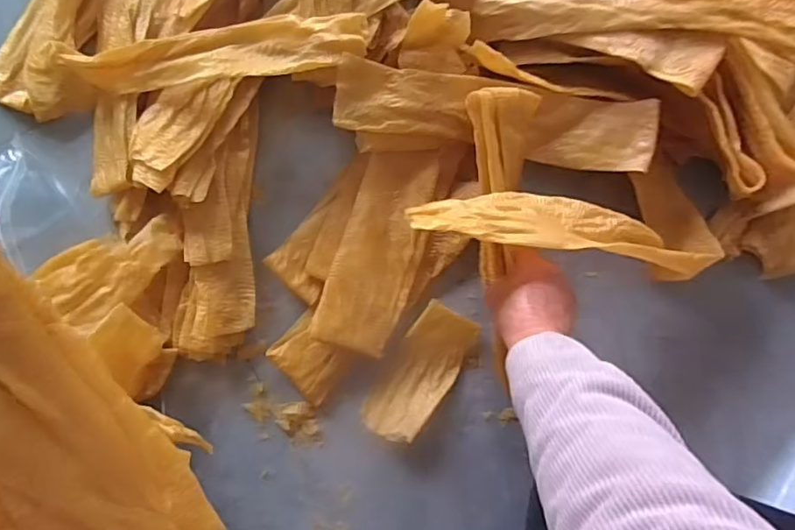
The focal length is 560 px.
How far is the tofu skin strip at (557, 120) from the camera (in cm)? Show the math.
Endpoints: (336, 96), (656, 141)
Actual size ≈ 35.7 cm
Size in the image = √((656 - 336)² + (141 - 96)²) = 323 px
Depth = focal length · actual size / size in the image = 560 · 35.7 / 323 = 61.9 cm
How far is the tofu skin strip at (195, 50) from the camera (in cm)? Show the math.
Endpoints: (70, 71), (370, 34)
Actual size ≈ 33.1 cm
Size in the image = √((370 - 70)² + (71 - 34)²) = 302 px
Depth = focal length · actual size / size in the image = 560 · 33.1 / 302 = 61.4 cm
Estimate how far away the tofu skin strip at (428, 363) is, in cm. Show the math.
Endpoints: (459, 314), (378, 436)
Actual size ≈ 16.4 cm
Size in the image = √((459 - 378)² + (436 - 314)²) = 146 px
Depth = focal length · actual size / size in the image = 560 · 16.4 / 146 = 62.9 cm
